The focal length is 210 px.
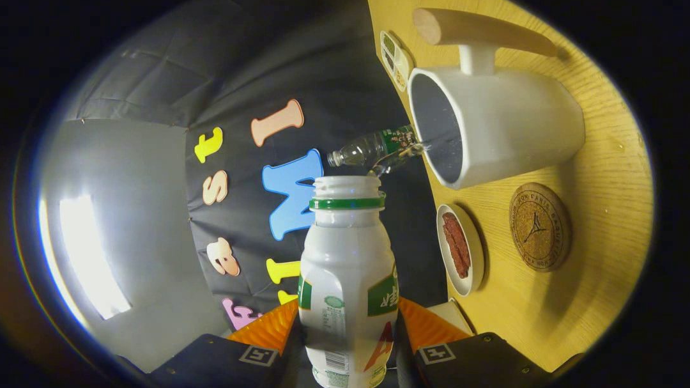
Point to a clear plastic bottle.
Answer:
(371, 149)

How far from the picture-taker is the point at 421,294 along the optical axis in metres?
0.657

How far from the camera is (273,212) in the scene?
34.04 inches

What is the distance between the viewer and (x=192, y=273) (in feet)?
3.511

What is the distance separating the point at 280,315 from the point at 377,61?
3.328ft

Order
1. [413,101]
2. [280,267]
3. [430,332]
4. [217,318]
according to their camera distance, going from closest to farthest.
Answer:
[430,332]
[413,101]
[280,267]
[217,318]

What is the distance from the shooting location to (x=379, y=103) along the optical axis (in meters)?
0.757

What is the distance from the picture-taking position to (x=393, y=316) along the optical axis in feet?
0.309

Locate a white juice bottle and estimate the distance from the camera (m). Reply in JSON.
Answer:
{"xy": [345, 276], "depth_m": 0.087}

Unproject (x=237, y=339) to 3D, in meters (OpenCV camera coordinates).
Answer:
(-0.053, 0.077, 0.066)

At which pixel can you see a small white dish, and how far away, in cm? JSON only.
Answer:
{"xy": [460, 250], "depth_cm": 30.1}

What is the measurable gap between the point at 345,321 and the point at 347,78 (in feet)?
3.152

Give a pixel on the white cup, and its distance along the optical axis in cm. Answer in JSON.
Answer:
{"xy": [505, 128], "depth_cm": 5.9}

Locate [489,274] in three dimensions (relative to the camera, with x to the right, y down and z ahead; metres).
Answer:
(0.216, 0.132, 0.236)

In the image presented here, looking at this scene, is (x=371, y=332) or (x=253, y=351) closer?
(x=253, y=351)

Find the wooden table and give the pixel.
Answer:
[601,276]

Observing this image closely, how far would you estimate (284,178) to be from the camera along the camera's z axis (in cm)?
85.6

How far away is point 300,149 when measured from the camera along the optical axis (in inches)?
33.09

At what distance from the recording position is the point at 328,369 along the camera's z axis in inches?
3.49

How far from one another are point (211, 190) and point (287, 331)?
3.755 feet

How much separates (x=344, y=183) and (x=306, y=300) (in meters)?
0.071

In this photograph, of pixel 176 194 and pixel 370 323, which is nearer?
pixel 370 323

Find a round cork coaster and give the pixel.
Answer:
[539,227]
